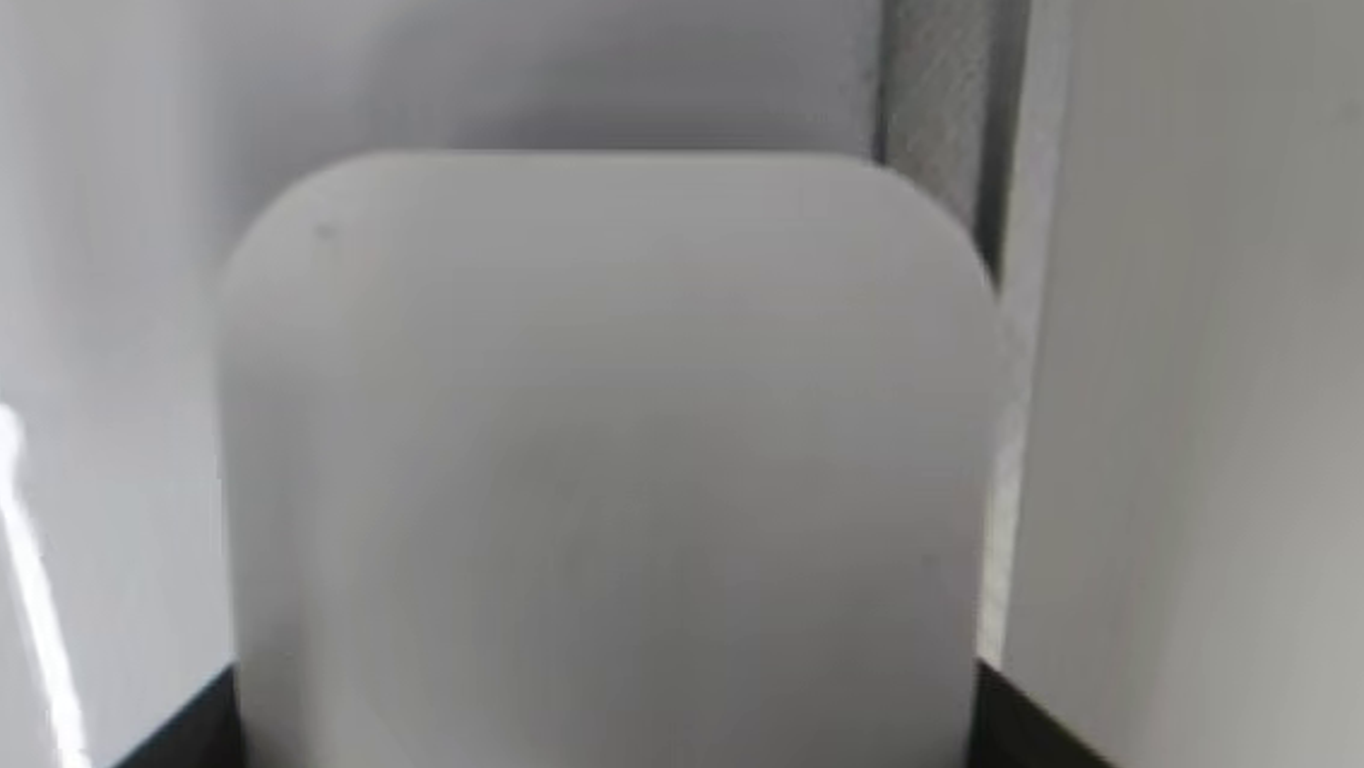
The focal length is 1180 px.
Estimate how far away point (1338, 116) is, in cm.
12.5
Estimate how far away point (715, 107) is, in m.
0.126
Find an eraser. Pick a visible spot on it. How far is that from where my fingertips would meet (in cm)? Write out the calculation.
Where the fingertips would meet: pixel (600, 721), depth ≈ 12.1 cm
Eraser: pixel (607, 641), depth ≈ 9.5 cm
Forward = object depth - fingertip depth = 9.5 - 12.1 = -2.6 cm
Right of the fingertips ≈ 0.1 cm
Down from the fingertips ≈ -1.2 cm
Distance = sqrt(forward^2 + right^2 + down^2) = sqrt((-2.6)^2 + 0.1^2 + (-1.2)^2) = 2.9 cm
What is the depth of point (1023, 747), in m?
0.093
